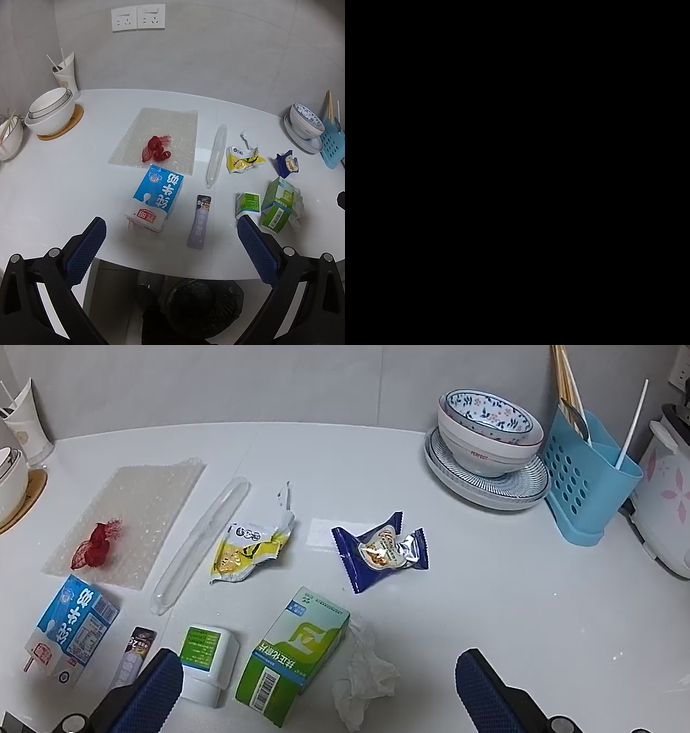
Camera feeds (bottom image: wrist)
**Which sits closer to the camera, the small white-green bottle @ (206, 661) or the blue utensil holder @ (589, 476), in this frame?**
the small white-green bottle

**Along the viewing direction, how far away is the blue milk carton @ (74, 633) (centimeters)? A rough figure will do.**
about 27 cm

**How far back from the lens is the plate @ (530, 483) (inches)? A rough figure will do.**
about 16 in

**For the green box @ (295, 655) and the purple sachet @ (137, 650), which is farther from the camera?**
the purple sachet

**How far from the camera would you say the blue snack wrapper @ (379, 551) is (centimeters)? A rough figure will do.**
about 32 cm

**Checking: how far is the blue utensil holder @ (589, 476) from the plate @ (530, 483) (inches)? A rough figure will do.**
about 4 in

